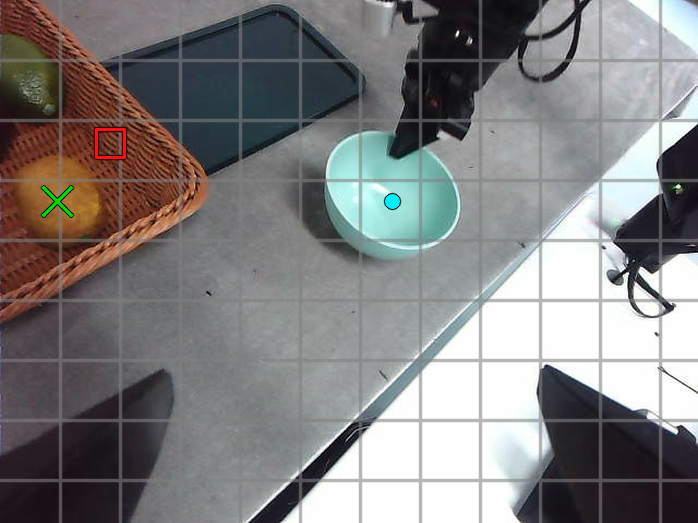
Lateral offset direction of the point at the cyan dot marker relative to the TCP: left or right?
Right

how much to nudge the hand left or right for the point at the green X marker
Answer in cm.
21.3 centimetres left

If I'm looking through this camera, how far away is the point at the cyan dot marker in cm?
Roughly 47.9 centimetres

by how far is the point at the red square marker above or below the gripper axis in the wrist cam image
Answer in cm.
1.8 centimetres up

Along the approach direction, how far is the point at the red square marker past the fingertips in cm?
Roughly 32.9 centimetres

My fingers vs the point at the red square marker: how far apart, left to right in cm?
21.1 centimetres left

